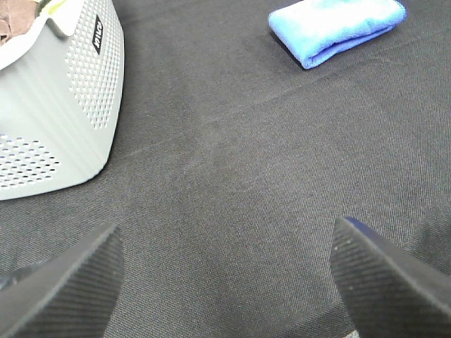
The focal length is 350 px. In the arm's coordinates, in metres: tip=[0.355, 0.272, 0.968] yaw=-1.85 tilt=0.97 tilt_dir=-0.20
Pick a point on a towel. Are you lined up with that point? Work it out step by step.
Towel: at (317, 29)
Spot straight below the gripper: (245, 336)
Gap right in the image ≈ 0.111 m
Gap up in the image ≈ 0.373 m
Image right, in the arm's axes = (cos(yaw), sin(yaw)) = (cos(-1.85), sin(-1.85)) = (-0.276, -0.961)
Image up, in the arm's axes = (-sin(yaw), cos(yaw)) = (0.961, -0.276)
Move = gap right × image right + gap up × image up = 0.111 × (-0.276, -0.961) + 0.373 × (0.961, -0.276) = (0.328, -0.210) m
Target = tip + move = (0.355, 0.272) + (0.328, -0.210) = (0.683, 0.062) m
Distance to move = √(0.328² + (-0.210)²) = 0.389 m
Lined up (within 0.02 m)? 0.389 ≥ 0.02, so no
